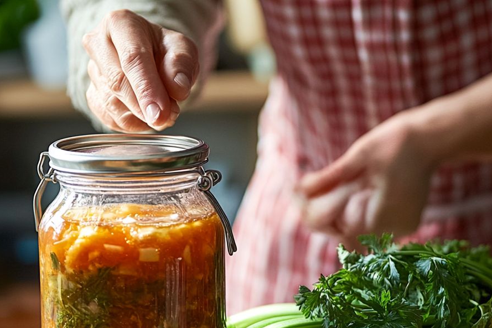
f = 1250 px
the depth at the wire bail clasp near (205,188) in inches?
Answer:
~36.6 in
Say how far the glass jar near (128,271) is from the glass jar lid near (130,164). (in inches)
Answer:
~3.0 in
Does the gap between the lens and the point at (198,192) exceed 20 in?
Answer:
yes
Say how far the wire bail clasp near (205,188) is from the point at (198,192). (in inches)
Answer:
~0.7 in
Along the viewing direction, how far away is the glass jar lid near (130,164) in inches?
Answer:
~34.3 in
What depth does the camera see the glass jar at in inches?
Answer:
~34.6 in
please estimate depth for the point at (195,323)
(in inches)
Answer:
~35.8 in
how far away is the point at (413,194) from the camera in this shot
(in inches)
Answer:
~46.5 in
